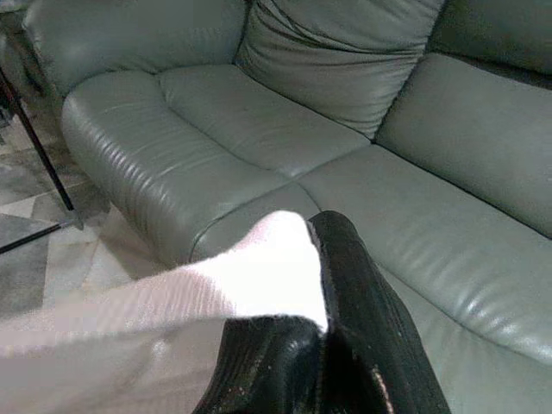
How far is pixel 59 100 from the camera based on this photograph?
2.744 feet

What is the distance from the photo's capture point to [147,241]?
72.2 centimetres

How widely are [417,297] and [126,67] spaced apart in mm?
827

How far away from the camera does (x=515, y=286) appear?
0.55 meters

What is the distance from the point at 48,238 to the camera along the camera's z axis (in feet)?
3.37

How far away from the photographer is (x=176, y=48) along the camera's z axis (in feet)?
2.99

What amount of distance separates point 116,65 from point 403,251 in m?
0.78

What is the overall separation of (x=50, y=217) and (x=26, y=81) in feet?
1.40

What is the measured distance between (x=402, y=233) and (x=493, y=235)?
17.3 cm

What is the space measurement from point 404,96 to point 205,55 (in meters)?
0.56

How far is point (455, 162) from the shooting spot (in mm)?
740

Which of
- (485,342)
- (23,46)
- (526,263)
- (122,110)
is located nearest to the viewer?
(485,342)

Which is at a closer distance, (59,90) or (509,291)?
(509,291)

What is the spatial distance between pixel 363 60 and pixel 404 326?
889 millimetres

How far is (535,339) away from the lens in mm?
490

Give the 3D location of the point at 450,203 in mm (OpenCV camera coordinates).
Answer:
(341, -10, 684)

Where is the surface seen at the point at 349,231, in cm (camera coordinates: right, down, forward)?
(1.6, 0.5, 7.9)

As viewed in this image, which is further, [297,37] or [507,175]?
[297,37]

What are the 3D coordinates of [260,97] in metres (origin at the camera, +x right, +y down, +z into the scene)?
(-0.043, -0.287, 0.897)

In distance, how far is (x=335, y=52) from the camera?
85.4 cm

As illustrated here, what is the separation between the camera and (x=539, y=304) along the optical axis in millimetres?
527

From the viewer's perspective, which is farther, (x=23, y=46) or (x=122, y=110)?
(x=23, y=46)

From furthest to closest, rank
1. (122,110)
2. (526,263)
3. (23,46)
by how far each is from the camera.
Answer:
1. (23,46)
2. (122,110)
3. (526,263)
